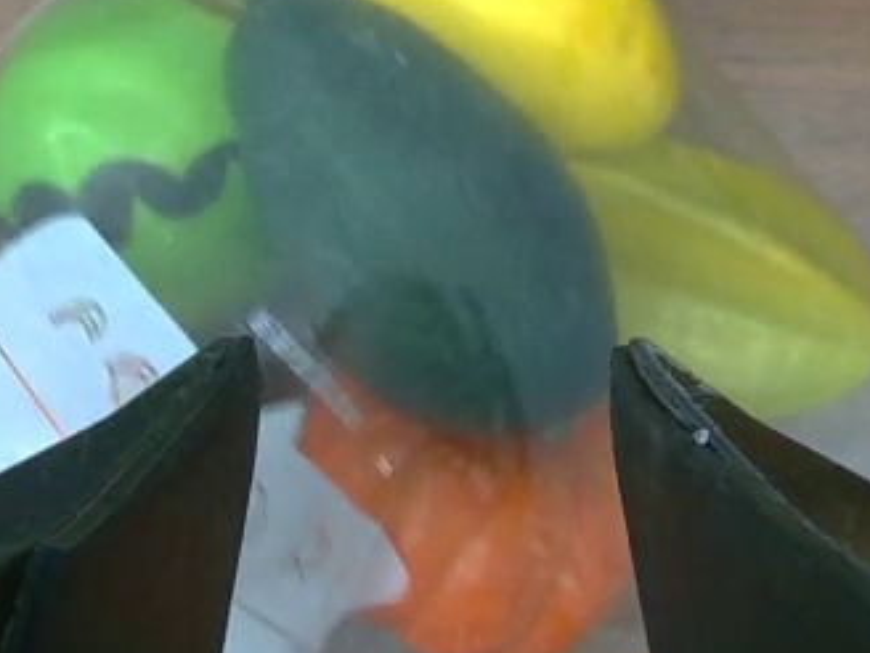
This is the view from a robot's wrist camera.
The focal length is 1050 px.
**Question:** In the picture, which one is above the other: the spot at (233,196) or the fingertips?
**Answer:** In the picture, the spot at (233,196) is above the fingertips.

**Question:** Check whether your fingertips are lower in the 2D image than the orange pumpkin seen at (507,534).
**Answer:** No.

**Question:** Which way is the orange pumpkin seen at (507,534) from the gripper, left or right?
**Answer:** Right, no doubt.

